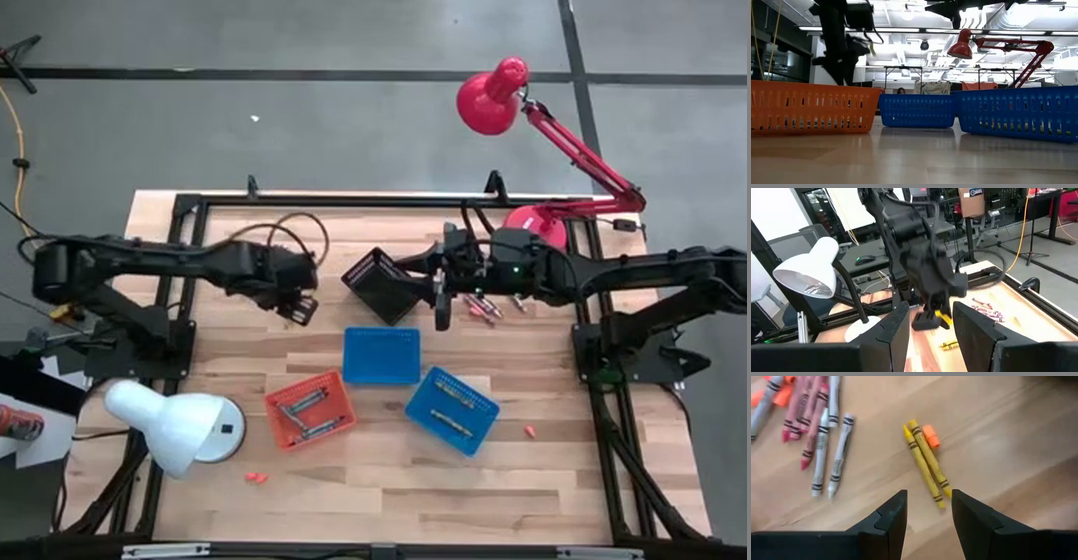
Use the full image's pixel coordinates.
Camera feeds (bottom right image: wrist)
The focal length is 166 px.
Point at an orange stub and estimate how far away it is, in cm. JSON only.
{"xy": [931, 436], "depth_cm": 17.0}
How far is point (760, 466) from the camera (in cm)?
17.9
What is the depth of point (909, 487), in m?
0.181
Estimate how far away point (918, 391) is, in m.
0.170
